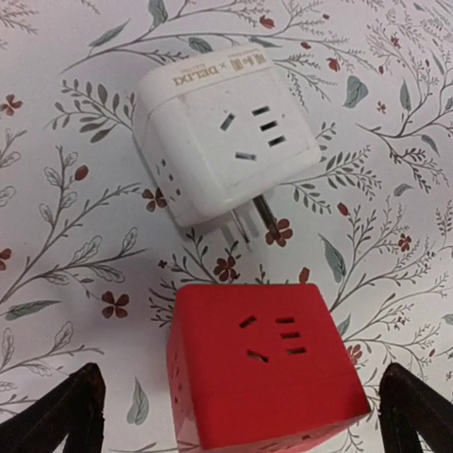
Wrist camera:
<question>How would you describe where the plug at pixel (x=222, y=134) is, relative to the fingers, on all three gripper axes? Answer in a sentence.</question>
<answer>Move the gripper 0.3 inches left, 2.7 inches up and 1.8 inches forward.</answer>
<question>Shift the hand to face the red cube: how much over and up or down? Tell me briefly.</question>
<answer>Just 0.3 inches right and 0.3 inches up.</answer>
